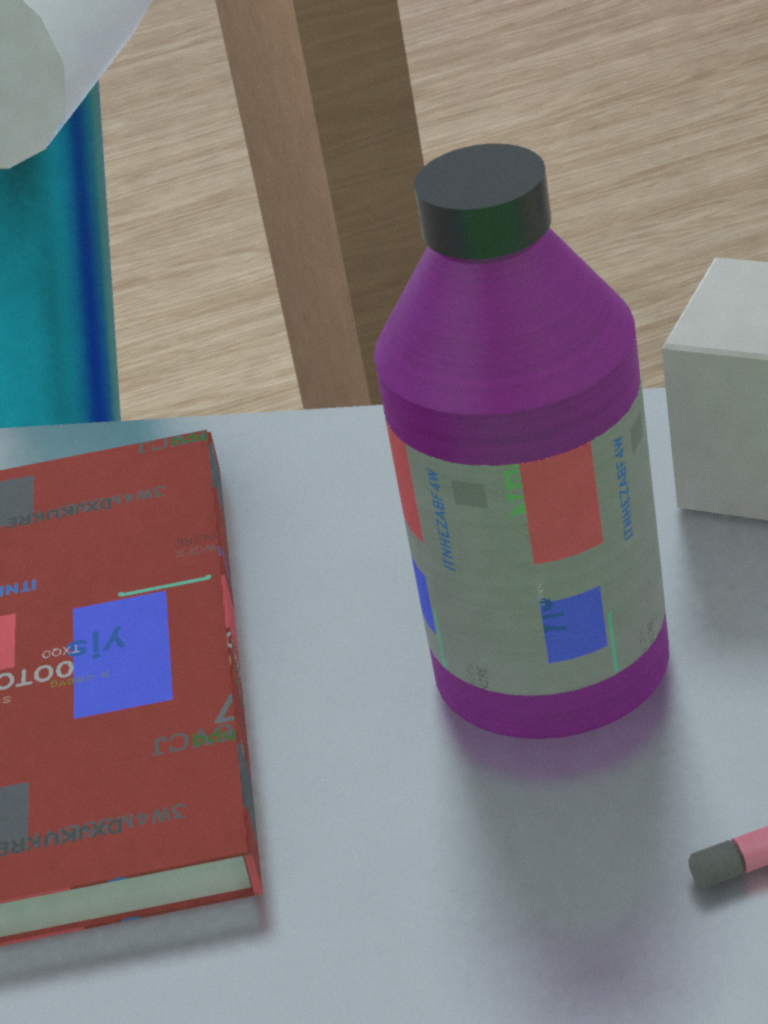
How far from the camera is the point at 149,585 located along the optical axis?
626mm

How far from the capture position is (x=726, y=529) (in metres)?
0.629

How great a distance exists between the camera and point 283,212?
2.119 metres

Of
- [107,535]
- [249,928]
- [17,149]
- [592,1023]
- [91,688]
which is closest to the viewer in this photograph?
[592,1023]

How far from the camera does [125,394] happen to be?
2707mm

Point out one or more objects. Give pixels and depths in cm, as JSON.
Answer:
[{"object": "bottle", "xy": [522, 459], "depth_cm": 52.1}]

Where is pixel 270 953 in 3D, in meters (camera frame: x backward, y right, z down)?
(-0.529, -0.027, 0.104)

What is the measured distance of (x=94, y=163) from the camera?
732mm

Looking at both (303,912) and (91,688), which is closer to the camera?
(303,912)

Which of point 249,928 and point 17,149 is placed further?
point 17,149

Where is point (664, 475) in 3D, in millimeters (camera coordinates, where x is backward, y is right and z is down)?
(-654, 81, -11)

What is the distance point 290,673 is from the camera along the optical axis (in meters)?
0.609

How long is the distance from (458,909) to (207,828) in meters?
0.064

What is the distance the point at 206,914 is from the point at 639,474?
14.9 centimetres

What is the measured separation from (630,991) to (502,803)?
0.069 metres

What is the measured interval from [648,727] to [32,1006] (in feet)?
0.547

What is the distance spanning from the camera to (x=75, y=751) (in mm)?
575

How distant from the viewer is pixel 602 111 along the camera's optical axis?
121.70 inches
